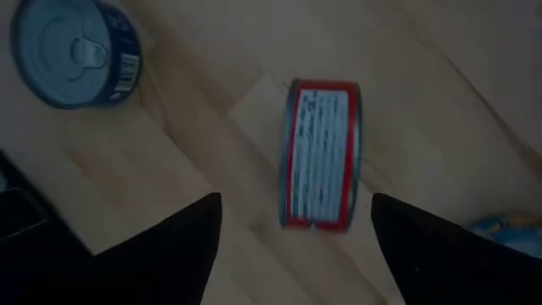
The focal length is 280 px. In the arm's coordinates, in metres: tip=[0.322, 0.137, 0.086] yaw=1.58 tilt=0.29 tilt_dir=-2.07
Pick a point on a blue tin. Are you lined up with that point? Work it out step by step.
Blue tin: at (69, 51)
Going straight down, the gripper lands at: (301, 193)
Error right in the picture ≈ -0.173 m
Error up in the picture ≈ 0.072 m
Picture right, in the arm's axes = (cos(yaw), sin(yaw)) = (cos(1.58), sin(1.58)) = (-0.009, 1.000)
Picture up, in the arm's axes = (-sin(yaw), cos(yaw)) = (-1.000, -0.009)
Move = error right · picture right + error up · picture up = -0.173 · (-0.009, 1.000) + 0.072 · (-1.000, -0.009) = (-0.070, -0.174) m
Goal = tip + move = (0.322, 0.137) + (-0.070, -0.174) = (0.252, -0.037) m
Length of the move = √((-0.070)² + (-0.174)²) = 0.188 m
Lined up (within 0.02 m)? 0.188 ≥ 0.02, so no
